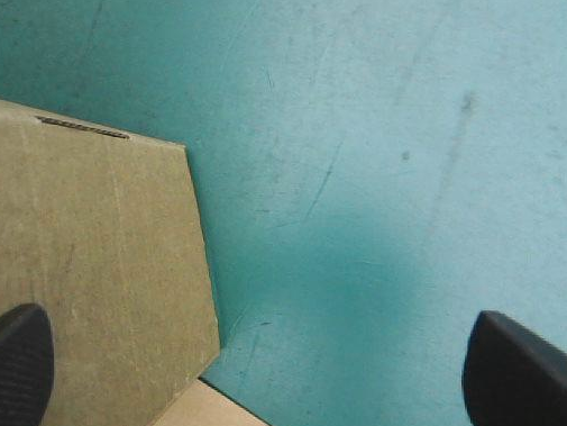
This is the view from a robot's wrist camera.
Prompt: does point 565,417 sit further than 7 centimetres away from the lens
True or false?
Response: True.

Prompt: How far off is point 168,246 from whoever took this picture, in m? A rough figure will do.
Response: 0.23 metres.

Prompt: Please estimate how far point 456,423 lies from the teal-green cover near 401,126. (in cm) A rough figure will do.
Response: 14 centimetres.

